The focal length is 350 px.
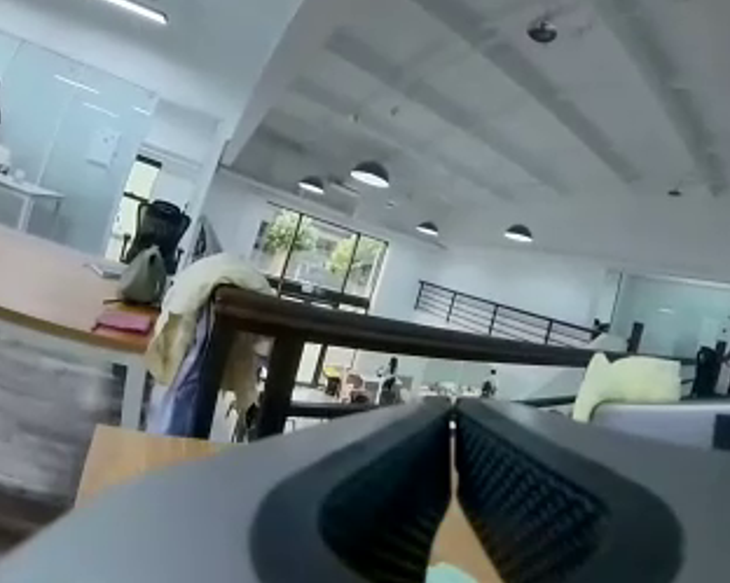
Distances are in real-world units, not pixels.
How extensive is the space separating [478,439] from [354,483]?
0.041 m

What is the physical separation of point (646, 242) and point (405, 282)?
4.390 meters

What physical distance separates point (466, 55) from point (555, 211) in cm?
375.8

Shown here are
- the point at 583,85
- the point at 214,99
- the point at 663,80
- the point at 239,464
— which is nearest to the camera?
the point at 239,464

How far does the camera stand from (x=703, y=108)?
2.211 m

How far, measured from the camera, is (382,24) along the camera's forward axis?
3.053m

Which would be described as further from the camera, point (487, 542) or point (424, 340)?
point (424, 340)

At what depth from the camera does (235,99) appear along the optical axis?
4571 millimetres

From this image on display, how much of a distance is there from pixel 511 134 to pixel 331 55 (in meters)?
2.674

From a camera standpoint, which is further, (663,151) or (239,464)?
(663,151)

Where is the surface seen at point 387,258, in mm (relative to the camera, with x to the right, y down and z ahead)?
(414, -619, 6773)

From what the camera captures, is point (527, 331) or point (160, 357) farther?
point (527, 331)

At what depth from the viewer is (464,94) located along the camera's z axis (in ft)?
12.487

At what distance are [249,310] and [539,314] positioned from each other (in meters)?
6.194

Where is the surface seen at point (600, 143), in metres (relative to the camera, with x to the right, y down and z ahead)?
(3.079, -1.907, 3.708)

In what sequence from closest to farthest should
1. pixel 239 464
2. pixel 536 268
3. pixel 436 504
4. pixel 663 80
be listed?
pixel 239 464
pixel 436 504
pixel 663 80
pixel 536 268

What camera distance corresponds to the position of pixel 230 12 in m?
3.586

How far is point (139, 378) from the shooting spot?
2.954ft

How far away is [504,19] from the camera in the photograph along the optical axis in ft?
8.112

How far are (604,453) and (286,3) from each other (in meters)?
4.596

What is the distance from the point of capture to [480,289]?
649.4 cm

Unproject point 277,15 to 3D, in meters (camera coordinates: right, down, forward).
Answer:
(-1.201, -3.173, 3.452)

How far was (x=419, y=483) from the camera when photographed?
3.82 inches
